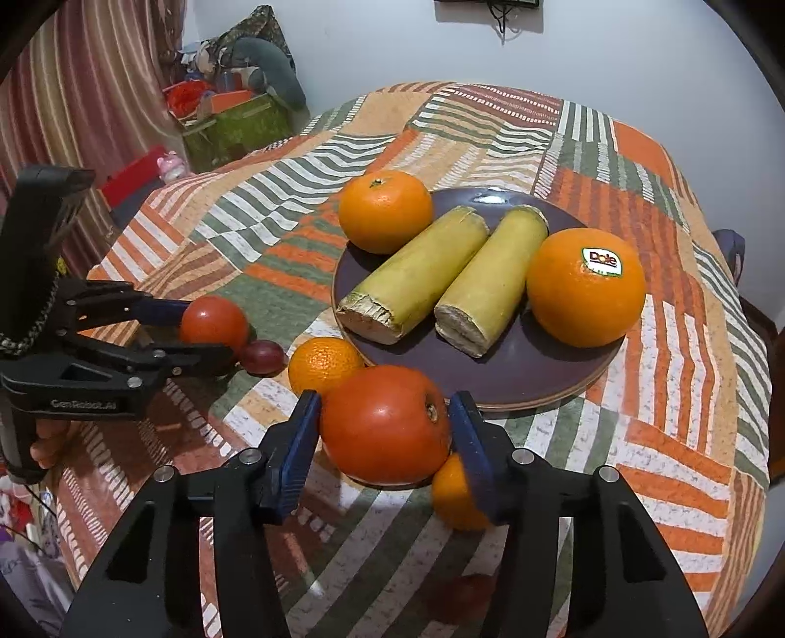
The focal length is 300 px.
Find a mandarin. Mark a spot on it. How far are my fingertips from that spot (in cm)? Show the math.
Where the fingertips would meet: at (385, 409), depth ≈ 12.9 cm
Mandarin: at (324, 362), depth ≈ 13.3 cm
Ahead = object depth - fingertip depth = 13.3 - 12.9 = 0.4 cm
Right of the fingertips ≈ -2.7 cm
Down from the fingertips ≈ -2.0 cm
Total distance = sqrt(ahead^2 + right^2 + down^2) = sqrt(0.4^2 + (-2.7)^2 + (-2.0)^2) = 3.4 cm
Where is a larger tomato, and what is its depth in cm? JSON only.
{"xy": [385, 424], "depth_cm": 9.4}
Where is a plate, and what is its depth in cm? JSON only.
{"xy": [530, 369], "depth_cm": 13.8}
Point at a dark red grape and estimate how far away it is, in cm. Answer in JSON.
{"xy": [262, 357], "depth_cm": 15.6}
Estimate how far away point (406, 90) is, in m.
0.40
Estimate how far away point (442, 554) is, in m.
0.09
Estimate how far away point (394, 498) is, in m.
0.11
